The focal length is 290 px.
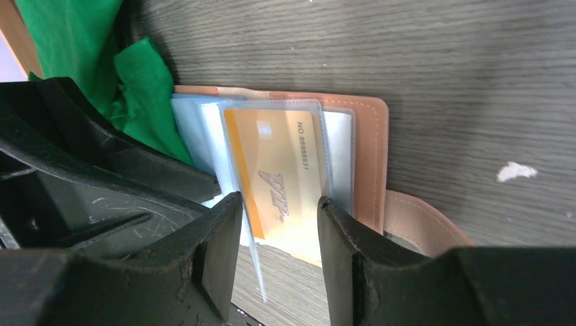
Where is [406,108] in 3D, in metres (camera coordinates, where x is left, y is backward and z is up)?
(-0.046, -0.110, 0.022)

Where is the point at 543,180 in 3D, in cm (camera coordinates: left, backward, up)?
(-8.3, -9.2, -0.5)

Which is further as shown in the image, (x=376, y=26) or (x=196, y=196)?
(x=196, y=196)

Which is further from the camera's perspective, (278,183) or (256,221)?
(256,221)

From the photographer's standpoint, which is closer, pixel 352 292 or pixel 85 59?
pixel 352 292

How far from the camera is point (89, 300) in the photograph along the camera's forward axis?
1.50 inches

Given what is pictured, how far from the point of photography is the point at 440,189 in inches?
4.50

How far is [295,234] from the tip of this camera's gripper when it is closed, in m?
0.035

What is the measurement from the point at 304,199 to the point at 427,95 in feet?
0.257

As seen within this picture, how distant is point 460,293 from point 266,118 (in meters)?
0.120

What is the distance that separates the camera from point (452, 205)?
0.114m

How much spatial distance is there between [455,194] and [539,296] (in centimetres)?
8.9

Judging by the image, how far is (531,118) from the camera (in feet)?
0.289

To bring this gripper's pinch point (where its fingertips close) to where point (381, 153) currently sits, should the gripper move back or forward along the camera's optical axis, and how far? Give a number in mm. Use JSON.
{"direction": "back", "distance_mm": 28}

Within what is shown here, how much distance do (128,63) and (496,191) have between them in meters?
0.208

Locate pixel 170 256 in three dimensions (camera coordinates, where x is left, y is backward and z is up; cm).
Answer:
(2.9, -7.3, -2.2)

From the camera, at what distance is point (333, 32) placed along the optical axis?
11.6cm

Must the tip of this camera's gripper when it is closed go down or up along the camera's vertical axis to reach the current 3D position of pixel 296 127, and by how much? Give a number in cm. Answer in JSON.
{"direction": "up", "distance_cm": 3.6}

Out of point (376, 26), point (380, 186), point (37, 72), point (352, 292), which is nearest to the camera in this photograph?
point (352, 292)

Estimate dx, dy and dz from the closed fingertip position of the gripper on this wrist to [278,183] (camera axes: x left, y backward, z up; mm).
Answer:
(0, -11, 9)

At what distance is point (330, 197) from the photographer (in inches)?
5.55

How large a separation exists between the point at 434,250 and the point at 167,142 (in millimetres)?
174

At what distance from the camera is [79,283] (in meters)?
0.036

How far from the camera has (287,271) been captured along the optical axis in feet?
0.675

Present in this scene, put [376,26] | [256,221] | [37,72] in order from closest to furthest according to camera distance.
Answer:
[376,26]
[256,221]
[37,72]

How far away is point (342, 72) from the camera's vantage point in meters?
0.120

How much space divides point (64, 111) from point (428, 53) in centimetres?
19.2
